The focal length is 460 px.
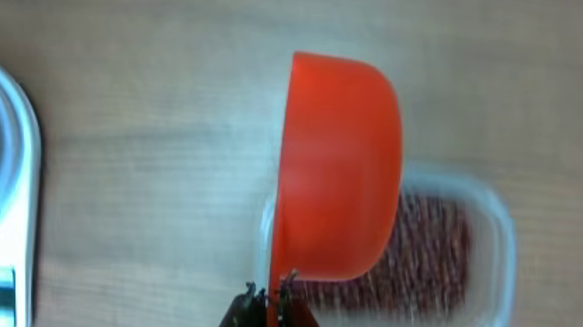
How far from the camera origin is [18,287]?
34.0cm

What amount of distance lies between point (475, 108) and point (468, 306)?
148mm

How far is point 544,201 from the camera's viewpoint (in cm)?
35.5

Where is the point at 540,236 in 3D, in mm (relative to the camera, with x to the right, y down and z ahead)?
(192, 56, 355)

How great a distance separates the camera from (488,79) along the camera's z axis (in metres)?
0.35

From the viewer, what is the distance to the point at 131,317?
14.15 inches

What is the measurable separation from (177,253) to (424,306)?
0.19m

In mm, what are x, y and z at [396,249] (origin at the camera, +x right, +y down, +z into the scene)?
(76, 62, 333)

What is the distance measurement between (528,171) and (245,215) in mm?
222

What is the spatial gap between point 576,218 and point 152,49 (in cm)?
35.6

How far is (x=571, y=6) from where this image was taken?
35.5 cm

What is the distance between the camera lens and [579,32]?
13.96 inches

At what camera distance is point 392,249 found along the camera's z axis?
333 millimetres

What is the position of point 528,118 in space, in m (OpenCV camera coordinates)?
(0.184, -0.035, 0.355)

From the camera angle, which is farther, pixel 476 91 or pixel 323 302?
pixel 476 91

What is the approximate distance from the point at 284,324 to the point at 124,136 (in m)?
0.31

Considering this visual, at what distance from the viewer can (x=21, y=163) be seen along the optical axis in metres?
0.33

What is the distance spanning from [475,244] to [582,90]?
155mm

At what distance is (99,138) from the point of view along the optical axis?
0.36 meters

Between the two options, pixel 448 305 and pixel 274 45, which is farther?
pixel 274 45

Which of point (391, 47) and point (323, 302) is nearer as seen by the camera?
point (323, 302)
